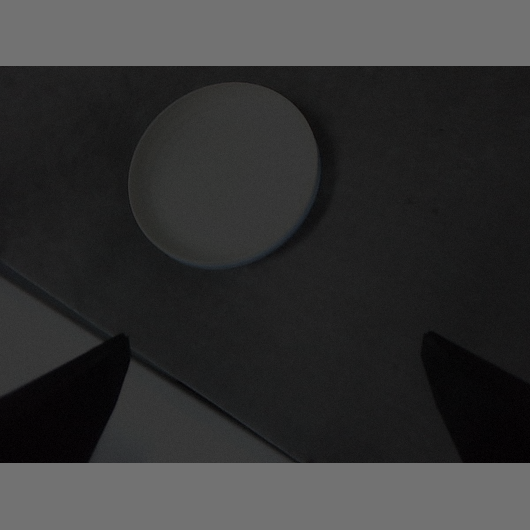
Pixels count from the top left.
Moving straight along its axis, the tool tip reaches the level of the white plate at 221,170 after 0.331 m.
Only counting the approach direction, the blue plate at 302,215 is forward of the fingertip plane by 0.260 m.
